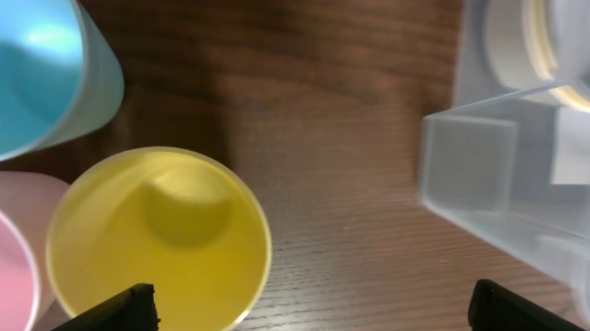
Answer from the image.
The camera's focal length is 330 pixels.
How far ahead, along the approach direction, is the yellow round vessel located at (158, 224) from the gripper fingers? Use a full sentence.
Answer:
The remaining forward travel before the fingers are even with the yellow round vessel located at (158, 224) is 3.6 in.
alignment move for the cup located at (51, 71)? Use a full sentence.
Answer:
To aim the arm at the cup located at (51, 71), jog it 5.3 in to the left and 1.9 in up.
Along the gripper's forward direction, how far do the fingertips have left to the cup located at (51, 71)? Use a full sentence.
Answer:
Only counting the approach direction, the cup located at (51, 71) is forward of the fingertip plane by 4.3 in.
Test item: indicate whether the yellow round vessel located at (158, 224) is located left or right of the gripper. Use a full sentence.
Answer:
With the gripper as reference, the yellow round vessel located at (158, 224) sits to the left.
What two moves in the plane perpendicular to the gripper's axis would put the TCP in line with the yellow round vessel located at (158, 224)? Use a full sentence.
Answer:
Move the gripper 3.4 in to the left and 1.4 in down.
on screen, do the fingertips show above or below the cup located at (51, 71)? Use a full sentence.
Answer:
The fingertips appear below the cup located at (51, 71) in the shot.
